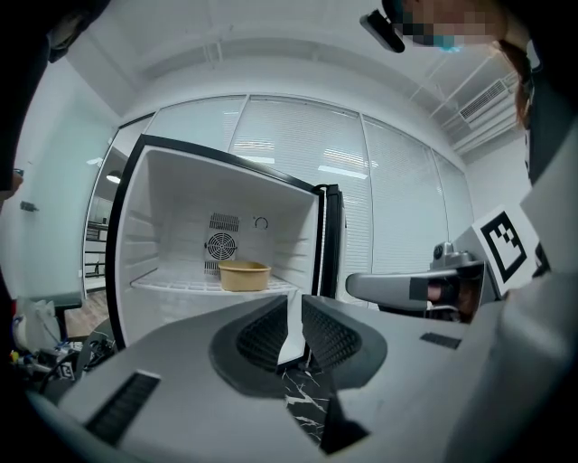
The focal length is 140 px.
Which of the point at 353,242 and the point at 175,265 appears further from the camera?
the point at 353,242

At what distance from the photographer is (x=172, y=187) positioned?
27.3 centimetres

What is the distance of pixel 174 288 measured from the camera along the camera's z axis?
19.8 centimetres

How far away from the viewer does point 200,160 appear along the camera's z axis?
0.645 feet

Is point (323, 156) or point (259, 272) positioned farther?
point (323, 156)

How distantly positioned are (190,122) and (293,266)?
1492mm

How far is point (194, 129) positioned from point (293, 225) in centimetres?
127.6

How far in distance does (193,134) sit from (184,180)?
3.547 feet

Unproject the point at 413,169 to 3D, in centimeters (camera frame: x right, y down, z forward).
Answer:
(116.8, -59.0, 99.2)

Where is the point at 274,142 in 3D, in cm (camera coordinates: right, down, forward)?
(-13.1, -64.9, 89.6)

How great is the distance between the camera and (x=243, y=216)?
433 millimetres

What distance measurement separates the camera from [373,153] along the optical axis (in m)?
0.954

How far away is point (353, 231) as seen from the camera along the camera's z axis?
2.797 feet

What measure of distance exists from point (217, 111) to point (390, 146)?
1.609 meters

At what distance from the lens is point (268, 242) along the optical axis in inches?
18.69

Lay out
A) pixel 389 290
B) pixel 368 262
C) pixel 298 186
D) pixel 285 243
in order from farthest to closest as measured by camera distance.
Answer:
1. pixel 368 262
2. pixel 285 243
3. pixel 298 186
4. pixel 389 290

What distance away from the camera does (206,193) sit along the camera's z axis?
326 millimetres
